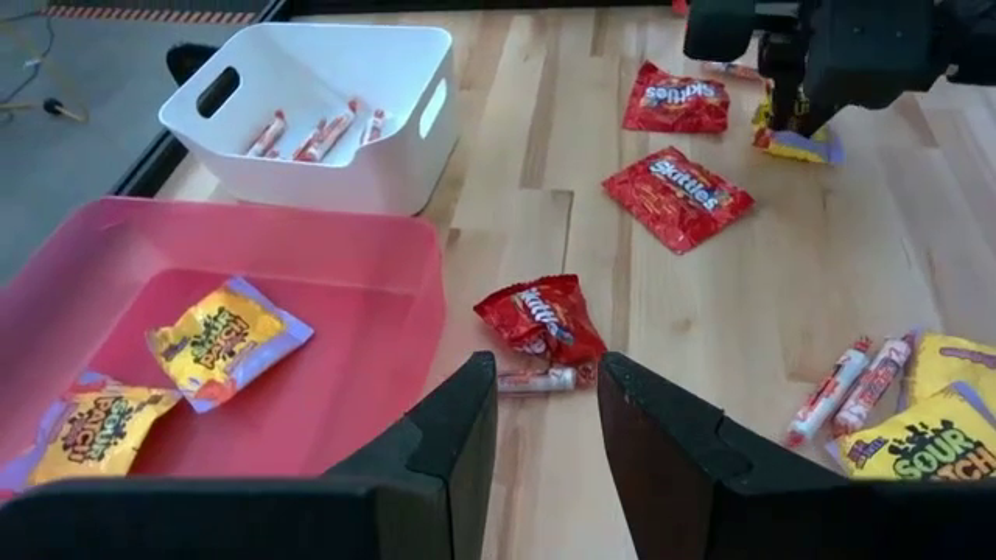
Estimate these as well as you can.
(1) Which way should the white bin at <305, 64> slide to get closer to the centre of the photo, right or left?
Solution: right
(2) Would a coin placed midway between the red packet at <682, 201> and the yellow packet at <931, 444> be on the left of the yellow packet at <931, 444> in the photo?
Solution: yes
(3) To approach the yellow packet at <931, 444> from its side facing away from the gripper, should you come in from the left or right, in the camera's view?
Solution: right
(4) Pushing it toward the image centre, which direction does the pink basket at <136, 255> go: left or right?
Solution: right
